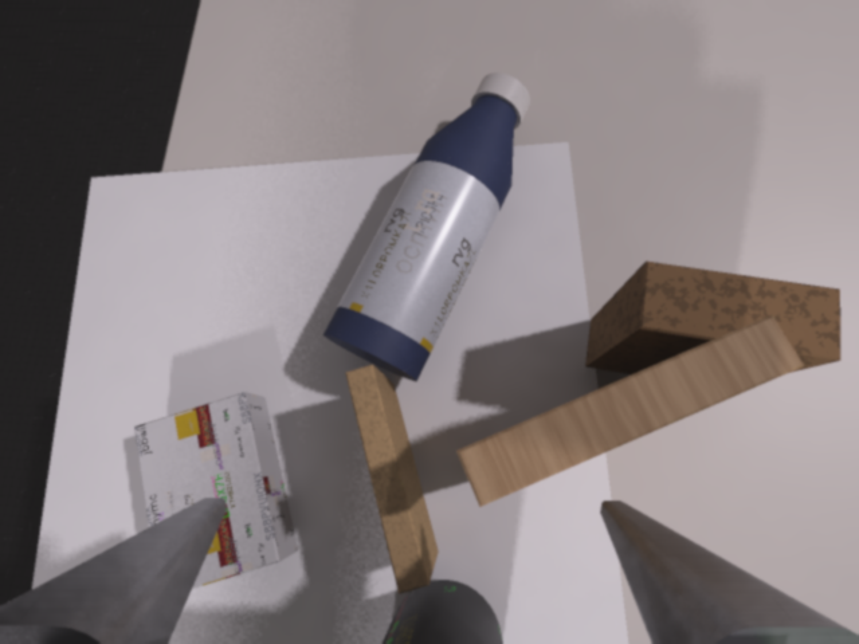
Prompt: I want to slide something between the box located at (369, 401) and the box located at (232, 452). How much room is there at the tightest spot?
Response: About 2.2 inches.

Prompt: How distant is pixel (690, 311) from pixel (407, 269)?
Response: About 4.6 inches.

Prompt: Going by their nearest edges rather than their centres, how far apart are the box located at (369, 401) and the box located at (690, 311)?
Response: About 3.9 inches.

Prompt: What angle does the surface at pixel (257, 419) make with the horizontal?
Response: About 89°.

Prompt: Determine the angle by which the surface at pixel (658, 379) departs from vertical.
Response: About 90°.

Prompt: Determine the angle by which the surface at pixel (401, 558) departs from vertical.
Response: About 90°.

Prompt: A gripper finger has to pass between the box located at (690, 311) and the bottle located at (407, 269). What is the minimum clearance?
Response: About 2.6 inches.

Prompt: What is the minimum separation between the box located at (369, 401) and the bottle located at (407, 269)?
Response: About 0.2 inches.

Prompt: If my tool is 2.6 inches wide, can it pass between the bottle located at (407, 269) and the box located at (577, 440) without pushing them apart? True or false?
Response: False.

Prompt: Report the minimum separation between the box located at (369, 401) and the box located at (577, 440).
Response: About 1.0 inches.

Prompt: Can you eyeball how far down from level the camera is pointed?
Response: About 75°.

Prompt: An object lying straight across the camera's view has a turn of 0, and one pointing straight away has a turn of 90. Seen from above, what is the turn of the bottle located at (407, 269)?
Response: About 64°.

